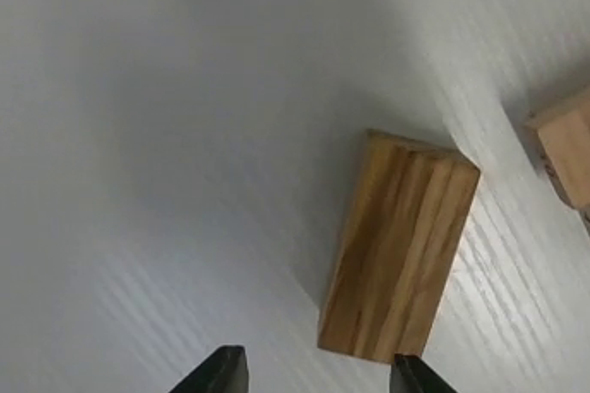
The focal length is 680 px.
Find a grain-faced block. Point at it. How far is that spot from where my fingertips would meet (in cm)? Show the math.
Where the fingertips would meet: pixel (312, 372), depth ≈ 14.9 cm
Grain-faced block: pixel (417, 187), depth ≈ 17.3 cm
Forward = object depth - fingertip depth = 17.3 - 14.9 = 2.4 cm
Right of the fingertips ≈ 2.7 cm
Down from the fingertips ≈ -4.4 cm
Total distance = √(forward² + right² + down²) = √(2.4² + 2.7² + (-4.4)²) = 5.7 cm
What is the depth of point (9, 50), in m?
0.191
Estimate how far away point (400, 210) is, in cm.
17.5
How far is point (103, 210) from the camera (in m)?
0.205
